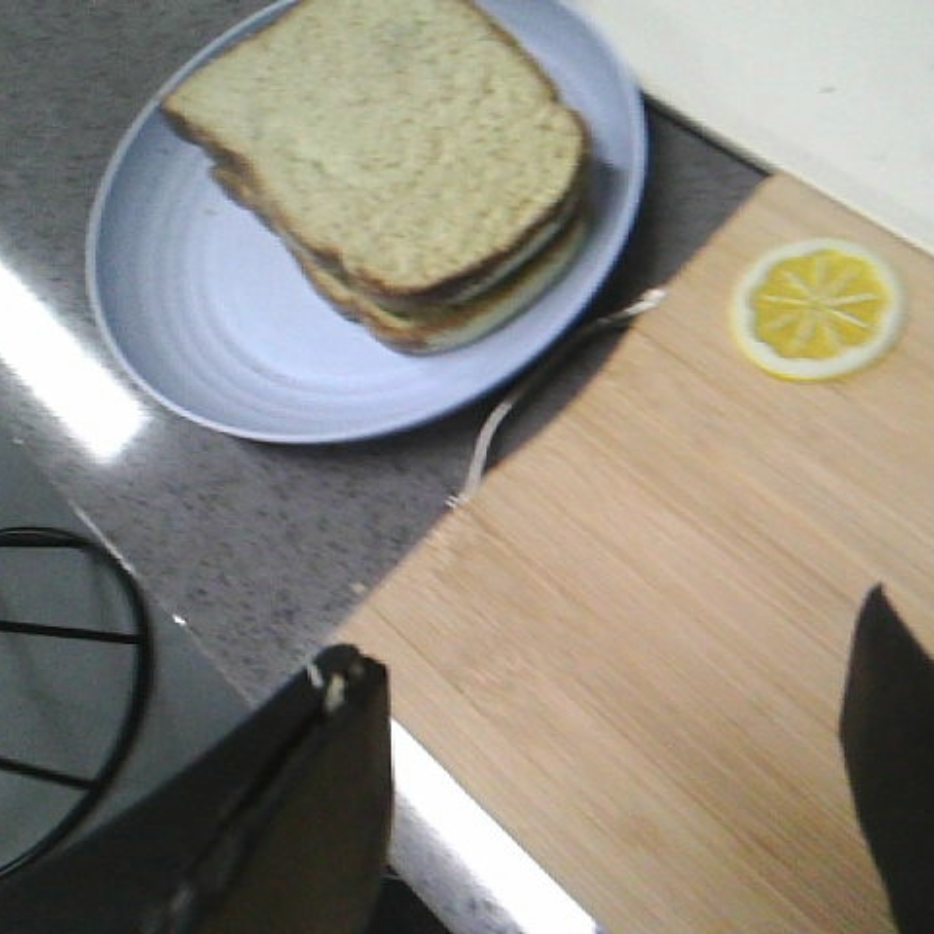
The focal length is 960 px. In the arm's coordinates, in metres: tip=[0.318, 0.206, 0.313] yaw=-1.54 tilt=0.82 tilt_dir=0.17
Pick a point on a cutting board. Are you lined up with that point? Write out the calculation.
Cutting board: pixel (611, 641)
Where the gripper would land, going straight down: (709, 825)
Error right in the picture ≈ -0.026 m
Error up in the picture ≈ 0.054 m
Picture right, in the arm's axes = (cos(yaw), sin(yaw)) = (cos(-1.54), sin(-1.54)) = (0.031, -1.000)
Picture up, in the arm's axes = (-sin(yaw), cos(yaw)) = (1.000, 0.031)
Move = error right × picture right + error up × picture up = -0.026 × (0.031, -1.000) + 0.054 × (1.000, 0.031) = (0.053, 0.028) m
New position = tip + move = (0.318, 0.206) + (0.053, 0.028) = (0.371, 0.234) m
Distance to move = √(0.053² + 0.028²) = 0.060 m
Lined up (within 0.02 m)? 0.060 ≥ 0.02, so no
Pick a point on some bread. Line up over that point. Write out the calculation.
Bread: pixel (392, 135)
Where the gripper would land, going straight down: (709, 825)
Error right in the picture ≈ -0.095 m
Error up in the picture ≈ 0.231 m
Picture right, in the arm's axes = (cos(yaw), sin(yaw)) = (cos(-1.54), sin(-1.54)) = (0.031, -1.000)
Picture up, in the arm's axes = (-sin(yaw), cos(yaw)) = (1.000, 0.031)
Move = error right × picture right + error up × picture up = -0.095 × (0.031, -1.000) + 0.231 × (1.000, 0.031) = (0.228, 0.102) m
New position = tip + move = (0.318, 0.206) + (0.228, 0.102) = (0.546, 0.308) m
Distance to move = √(0.228² + 0.102²) = 0.250 m
Lined up already (within 0.02 m)? 0.250 ≥ 0.02, so no
